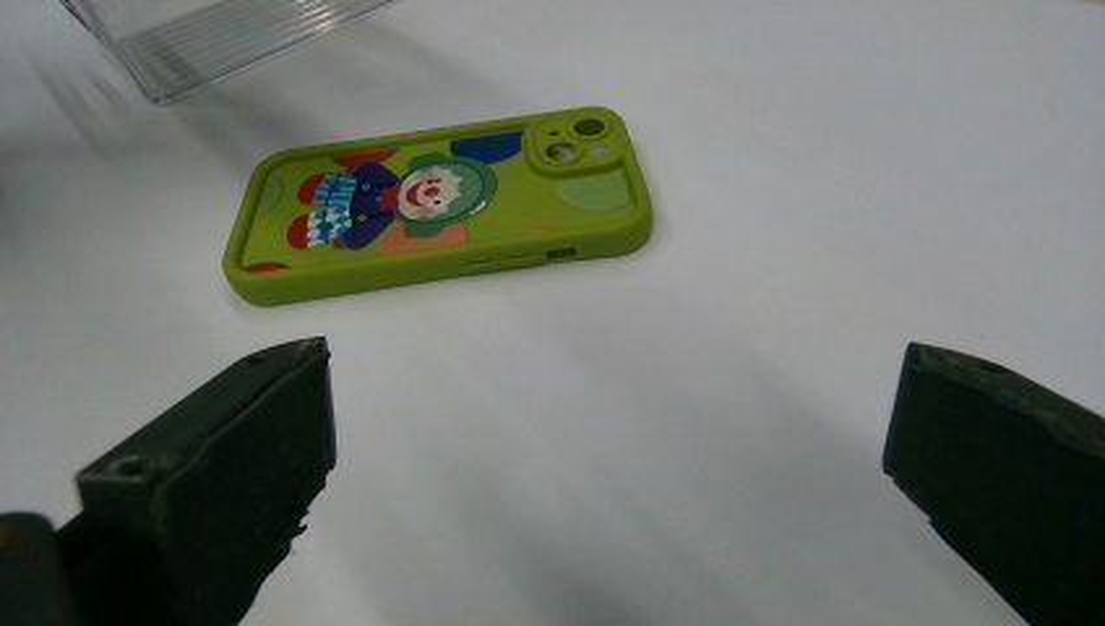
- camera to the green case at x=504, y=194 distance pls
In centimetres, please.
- about 20.9 cm
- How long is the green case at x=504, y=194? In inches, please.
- about 5.9 in
